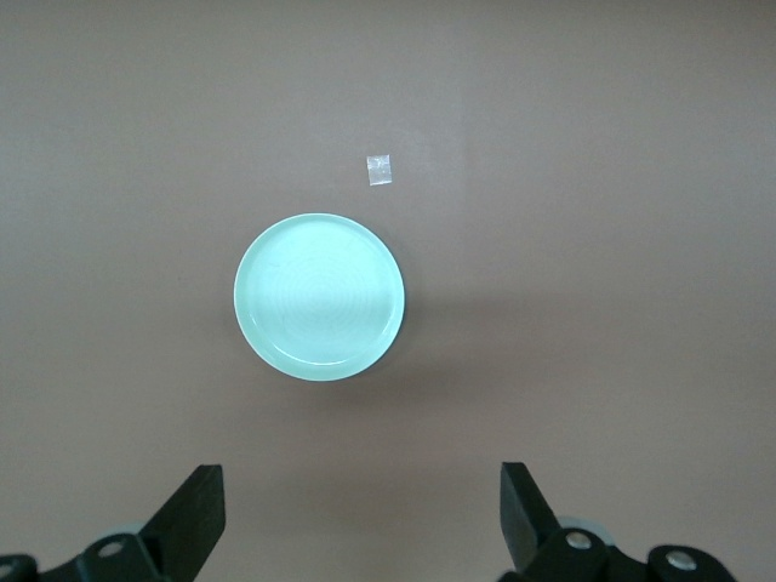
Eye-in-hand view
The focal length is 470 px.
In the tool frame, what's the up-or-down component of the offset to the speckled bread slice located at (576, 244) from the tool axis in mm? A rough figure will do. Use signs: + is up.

not in the image

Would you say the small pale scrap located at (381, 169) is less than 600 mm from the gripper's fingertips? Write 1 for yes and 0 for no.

1

